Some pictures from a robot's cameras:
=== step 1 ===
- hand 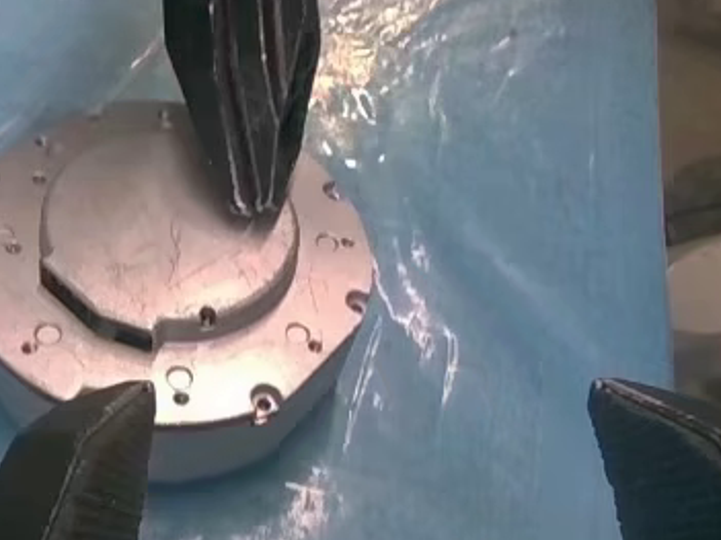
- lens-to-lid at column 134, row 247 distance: 6.6 in
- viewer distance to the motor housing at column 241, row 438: 6.5 in
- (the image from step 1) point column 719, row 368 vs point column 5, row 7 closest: point column 5, row 7
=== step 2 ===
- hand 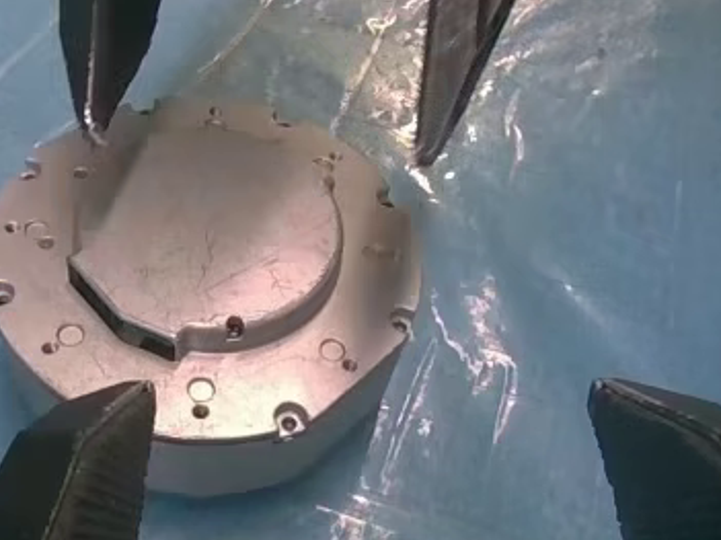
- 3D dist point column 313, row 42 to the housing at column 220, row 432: 7.3 in
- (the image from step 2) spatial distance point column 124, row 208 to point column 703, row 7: 11.0 in
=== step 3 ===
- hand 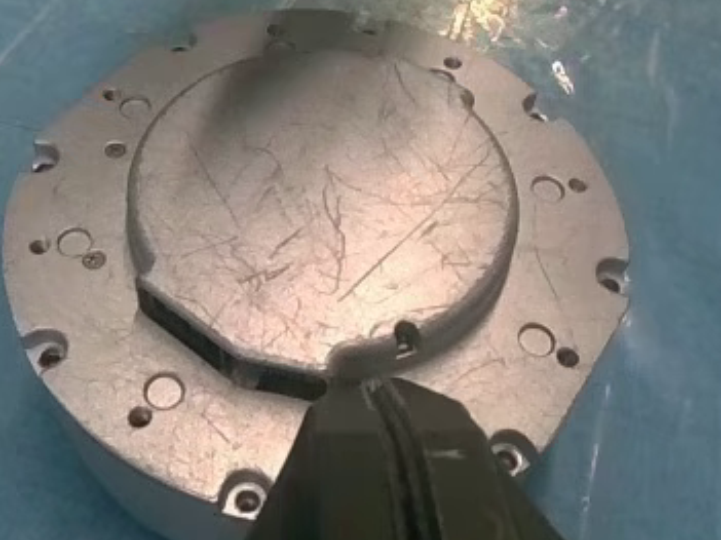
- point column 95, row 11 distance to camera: 8.8 in
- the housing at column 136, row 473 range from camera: 4.1 in
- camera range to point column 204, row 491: 4.0 in
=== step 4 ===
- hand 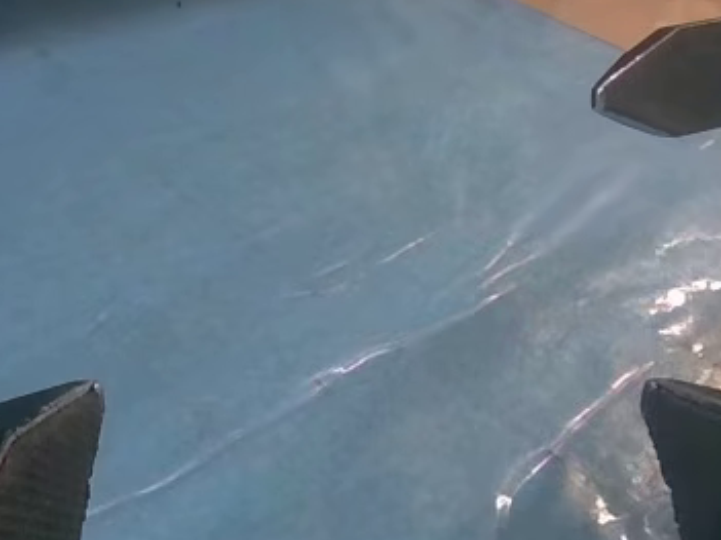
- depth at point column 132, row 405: 9.9 in
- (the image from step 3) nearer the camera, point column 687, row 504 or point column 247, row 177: point column 247, row 177
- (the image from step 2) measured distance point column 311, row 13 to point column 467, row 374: 6.3 in
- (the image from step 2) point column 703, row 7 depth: 13.9 in
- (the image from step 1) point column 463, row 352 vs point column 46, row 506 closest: point column 46, row 506
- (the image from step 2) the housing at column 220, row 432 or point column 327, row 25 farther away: point column 327, row 25
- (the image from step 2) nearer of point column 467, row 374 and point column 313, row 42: point column 467, row 374
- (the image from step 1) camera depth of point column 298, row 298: 7.0 in
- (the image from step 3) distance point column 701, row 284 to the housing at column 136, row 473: 5.1 in
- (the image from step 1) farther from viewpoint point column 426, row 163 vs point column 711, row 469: point column 426, row 163
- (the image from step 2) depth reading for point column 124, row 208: 6.7 in
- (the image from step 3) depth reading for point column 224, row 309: 4.4 in
